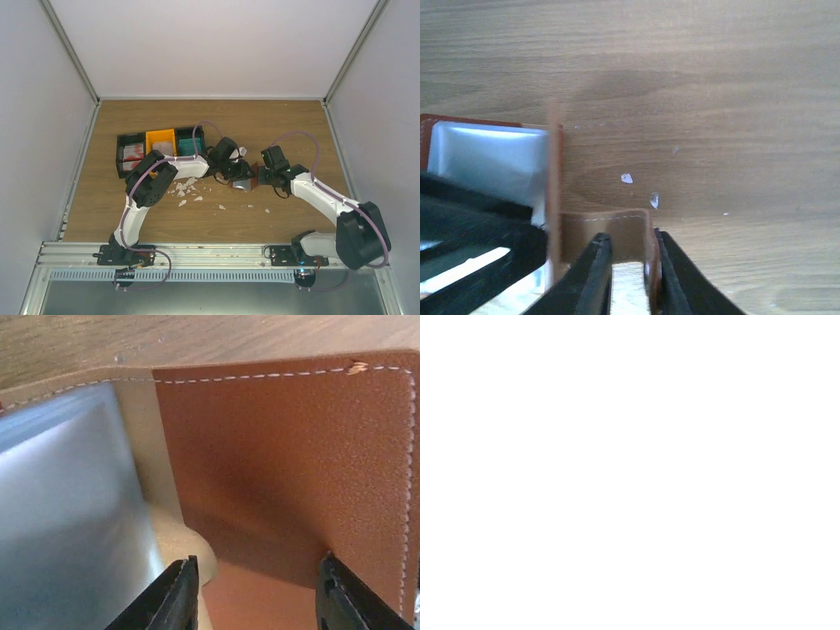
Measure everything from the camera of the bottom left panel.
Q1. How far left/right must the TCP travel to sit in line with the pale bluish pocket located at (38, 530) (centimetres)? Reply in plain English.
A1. About 4.8 cm to the left, I think.

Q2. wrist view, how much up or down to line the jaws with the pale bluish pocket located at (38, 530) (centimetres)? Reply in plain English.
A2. 2.0 cm up in the wrist view.

